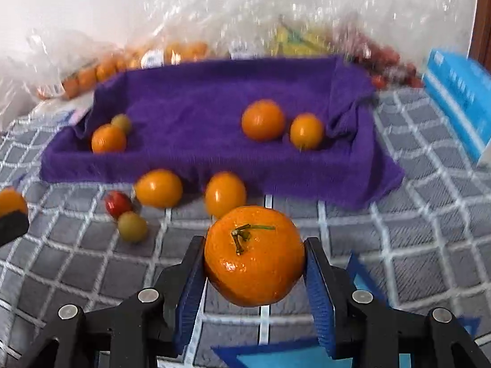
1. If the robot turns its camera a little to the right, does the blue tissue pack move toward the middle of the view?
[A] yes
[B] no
[A] yes
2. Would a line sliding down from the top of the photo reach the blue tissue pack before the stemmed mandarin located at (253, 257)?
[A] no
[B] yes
[B] yes
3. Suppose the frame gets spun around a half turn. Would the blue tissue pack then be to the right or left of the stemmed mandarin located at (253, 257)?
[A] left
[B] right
[A] left
